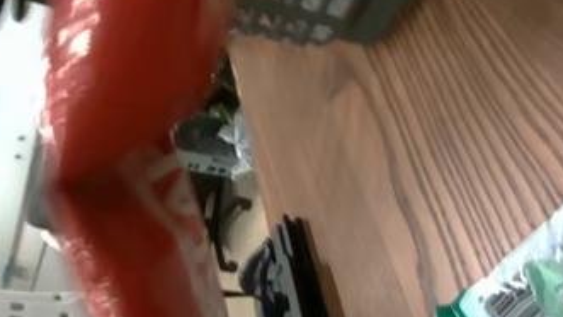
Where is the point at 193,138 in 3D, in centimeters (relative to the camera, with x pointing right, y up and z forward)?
(-40.8, 8.8, 250.5)

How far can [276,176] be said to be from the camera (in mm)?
589

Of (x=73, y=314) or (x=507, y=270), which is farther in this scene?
(x=73, y=314)

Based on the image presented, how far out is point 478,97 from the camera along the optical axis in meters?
0.355

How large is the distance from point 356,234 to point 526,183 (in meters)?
0.155

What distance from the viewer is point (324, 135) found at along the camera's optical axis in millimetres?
518

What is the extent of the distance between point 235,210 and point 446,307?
2422 millimetres

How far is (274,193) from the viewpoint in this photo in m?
0.584

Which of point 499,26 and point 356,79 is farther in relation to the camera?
point 356,79

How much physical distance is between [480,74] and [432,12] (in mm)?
78

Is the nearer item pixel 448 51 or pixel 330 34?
pixel 448 51

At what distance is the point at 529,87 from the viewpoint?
321mm

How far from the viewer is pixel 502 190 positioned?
1.052 ft

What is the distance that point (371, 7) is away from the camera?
442mm

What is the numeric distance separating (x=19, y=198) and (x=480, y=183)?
3.005m

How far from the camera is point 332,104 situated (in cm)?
51.8

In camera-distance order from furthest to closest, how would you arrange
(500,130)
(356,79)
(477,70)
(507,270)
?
1. (356,79)
2. (477,70)
3. (500,130)
4. (507,270)

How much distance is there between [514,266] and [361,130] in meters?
0.206

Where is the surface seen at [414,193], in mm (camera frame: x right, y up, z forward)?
(88, -24, 387)

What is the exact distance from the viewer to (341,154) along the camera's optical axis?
48.3 cm

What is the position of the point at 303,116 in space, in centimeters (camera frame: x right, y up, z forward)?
(2.0, 4.1, 56.2)

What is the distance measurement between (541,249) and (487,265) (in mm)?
50

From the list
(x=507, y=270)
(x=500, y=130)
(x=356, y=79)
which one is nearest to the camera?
(x=507, y=270)
